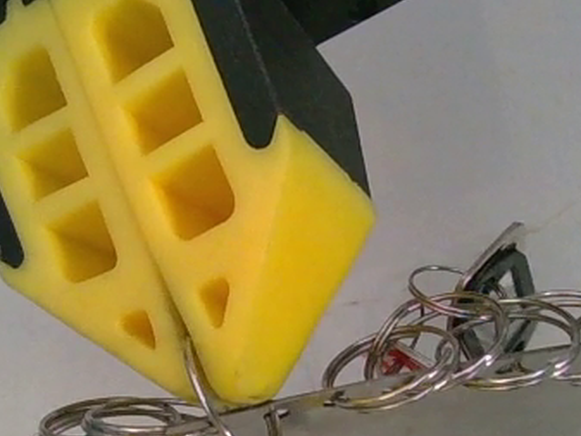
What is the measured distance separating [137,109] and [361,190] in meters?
0.036

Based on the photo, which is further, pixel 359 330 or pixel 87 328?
pixel 359 330

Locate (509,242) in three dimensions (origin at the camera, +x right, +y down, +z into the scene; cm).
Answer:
(9.3, 1.1, 29.1)

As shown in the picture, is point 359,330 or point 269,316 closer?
point 269,316

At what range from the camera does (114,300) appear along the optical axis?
9.5 cm

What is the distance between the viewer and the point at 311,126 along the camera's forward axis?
0.096 meters

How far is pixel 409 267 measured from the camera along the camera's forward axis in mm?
305

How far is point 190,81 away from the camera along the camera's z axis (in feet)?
0.295

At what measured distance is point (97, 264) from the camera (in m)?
0.103

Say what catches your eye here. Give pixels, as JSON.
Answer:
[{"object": "keyring", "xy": [476, 417]}]

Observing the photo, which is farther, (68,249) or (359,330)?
(359,330)

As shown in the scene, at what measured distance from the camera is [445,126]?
335 millimetres

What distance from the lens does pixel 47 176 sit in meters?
0.102

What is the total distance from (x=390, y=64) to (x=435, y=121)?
4.8 centimetres

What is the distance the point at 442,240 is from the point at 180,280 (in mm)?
230

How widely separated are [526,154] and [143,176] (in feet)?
0.834

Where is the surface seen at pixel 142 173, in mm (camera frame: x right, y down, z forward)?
(-20, -6, 92)

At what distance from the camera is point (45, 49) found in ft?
0.324
